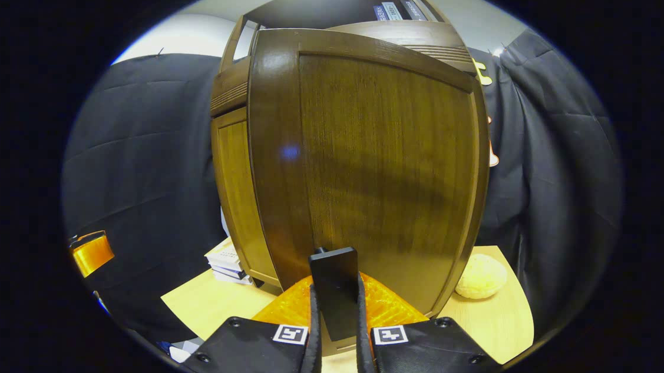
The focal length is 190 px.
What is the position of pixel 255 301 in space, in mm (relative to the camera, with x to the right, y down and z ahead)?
(-253, 411, 464)

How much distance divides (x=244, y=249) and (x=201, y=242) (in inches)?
26.24

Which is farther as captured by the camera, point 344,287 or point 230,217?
point 230,217

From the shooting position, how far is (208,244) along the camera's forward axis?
875 mm

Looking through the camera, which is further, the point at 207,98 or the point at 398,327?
the point at 207,98

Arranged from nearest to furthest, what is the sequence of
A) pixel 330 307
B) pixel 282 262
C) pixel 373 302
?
pixel 373 302 → pixel 330 307 → pixel 282 262

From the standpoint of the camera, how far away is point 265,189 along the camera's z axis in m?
0.12

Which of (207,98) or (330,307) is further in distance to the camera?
(207,98)

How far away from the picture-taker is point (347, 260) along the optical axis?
111mm

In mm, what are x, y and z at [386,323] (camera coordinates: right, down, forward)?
(25, 73, 64)

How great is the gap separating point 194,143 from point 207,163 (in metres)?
0.14

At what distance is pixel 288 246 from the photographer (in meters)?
0.14

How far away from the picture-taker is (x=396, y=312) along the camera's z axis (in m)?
0.07

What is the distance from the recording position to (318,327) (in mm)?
63

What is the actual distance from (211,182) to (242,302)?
66.6 cm

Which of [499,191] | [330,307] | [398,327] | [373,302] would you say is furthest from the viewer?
[499,191]

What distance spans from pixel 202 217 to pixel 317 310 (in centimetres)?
104.9

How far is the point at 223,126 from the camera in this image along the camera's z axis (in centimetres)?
36.5

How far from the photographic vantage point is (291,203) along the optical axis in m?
0.13

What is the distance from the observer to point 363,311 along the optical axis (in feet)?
0.25

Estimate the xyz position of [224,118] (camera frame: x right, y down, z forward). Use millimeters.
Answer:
(-249, -180, 360)

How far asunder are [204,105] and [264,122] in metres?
0.92

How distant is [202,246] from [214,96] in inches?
37.02
